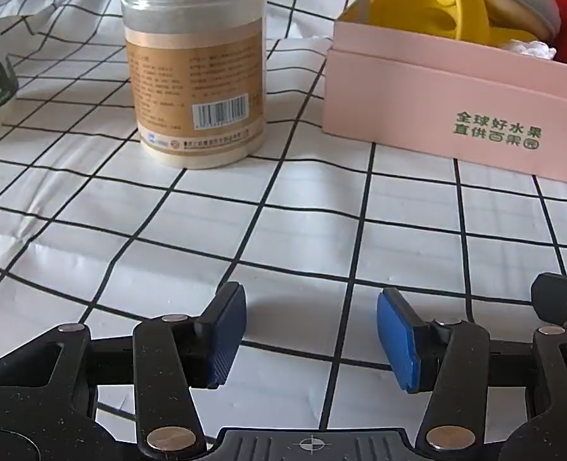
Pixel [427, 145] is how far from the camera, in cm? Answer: about 25.4 centimeters
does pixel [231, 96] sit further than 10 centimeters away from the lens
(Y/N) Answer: Y
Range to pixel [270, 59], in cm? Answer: about 35.7 centimeters
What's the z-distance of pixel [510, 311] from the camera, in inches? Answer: about 6.8 inches
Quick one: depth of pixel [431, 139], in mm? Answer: about 251 millimeters
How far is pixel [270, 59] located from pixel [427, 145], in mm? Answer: about 163 millimeters
